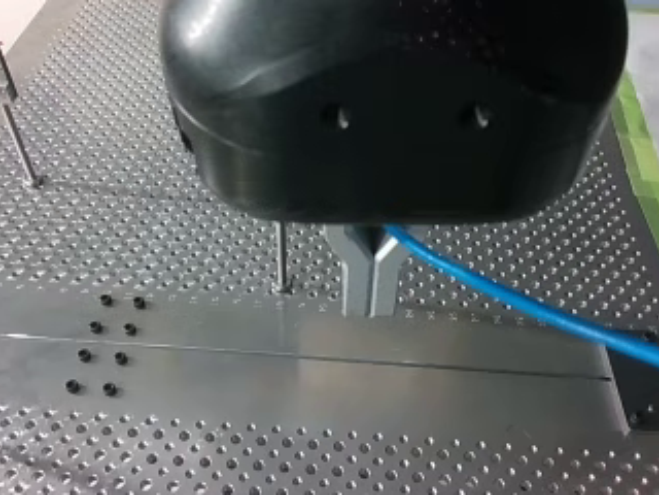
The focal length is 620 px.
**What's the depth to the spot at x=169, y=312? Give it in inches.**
approximately 22.2 in

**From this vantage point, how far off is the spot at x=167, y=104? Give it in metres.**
approximately 0.782 m

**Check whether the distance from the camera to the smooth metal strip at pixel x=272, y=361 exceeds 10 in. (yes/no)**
yes

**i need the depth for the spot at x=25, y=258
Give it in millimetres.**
approximately 601 mm

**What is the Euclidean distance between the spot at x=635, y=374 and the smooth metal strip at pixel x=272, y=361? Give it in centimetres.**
approximately 30.8 cm

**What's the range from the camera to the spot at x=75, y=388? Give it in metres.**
approximately 0.504 m

